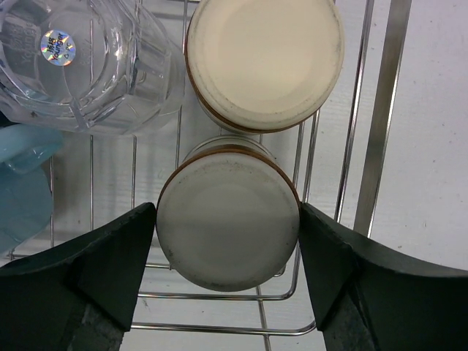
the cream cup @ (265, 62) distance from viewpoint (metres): 0.12
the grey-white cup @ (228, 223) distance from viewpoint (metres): 0.13
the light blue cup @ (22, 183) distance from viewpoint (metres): 0.18
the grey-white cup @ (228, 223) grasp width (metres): 0.07
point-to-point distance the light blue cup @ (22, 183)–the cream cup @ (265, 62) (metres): 0.17
